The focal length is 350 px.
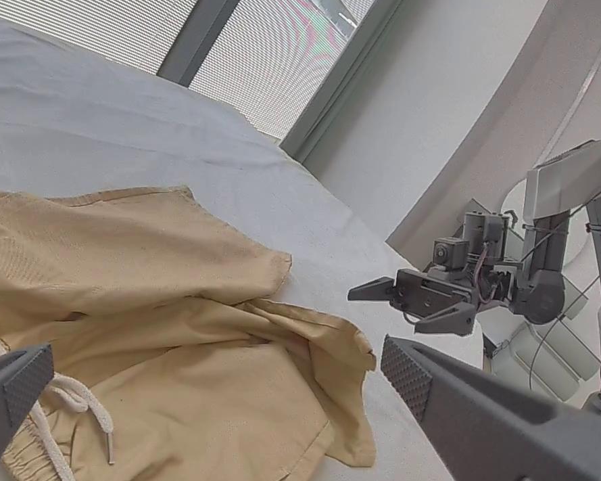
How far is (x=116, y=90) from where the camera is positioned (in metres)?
0.767

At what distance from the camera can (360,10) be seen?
189.7 cm

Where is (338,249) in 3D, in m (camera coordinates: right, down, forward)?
(0.091, 0.022, 0.861)

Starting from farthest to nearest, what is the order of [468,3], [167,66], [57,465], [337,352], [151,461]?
1. [468,3]
2. [167,66]
3. [337,352]
4. [151,461]
5. [57,465]

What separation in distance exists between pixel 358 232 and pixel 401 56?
4.738ft

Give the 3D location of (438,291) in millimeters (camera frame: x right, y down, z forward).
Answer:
(152, 59, 392)

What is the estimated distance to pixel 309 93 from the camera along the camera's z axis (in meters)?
2.092

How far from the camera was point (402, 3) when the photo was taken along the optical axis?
6.244 ft

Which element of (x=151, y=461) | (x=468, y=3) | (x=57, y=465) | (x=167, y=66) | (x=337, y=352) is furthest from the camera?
(x=468, y=3)

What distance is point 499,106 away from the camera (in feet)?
7.204

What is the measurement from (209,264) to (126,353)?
182mm

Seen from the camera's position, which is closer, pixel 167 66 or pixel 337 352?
pixel 337 352

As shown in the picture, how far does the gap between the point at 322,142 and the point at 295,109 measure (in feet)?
0.900

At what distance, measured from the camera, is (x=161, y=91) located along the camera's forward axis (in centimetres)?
103.9

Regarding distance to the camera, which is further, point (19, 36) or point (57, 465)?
point (19, 36)

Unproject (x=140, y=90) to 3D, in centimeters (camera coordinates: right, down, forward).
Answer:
(-46.5, -43.9, 89.5)

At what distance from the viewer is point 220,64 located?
57.26 inches

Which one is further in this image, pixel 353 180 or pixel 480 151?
pixel 480 151

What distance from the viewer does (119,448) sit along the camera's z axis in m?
0.201

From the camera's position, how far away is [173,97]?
1071 mm

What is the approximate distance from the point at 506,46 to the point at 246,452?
232.8 cm

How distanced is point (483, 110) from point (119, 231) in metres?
2.122

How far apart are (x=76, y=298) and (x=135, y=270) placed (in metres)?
0.100
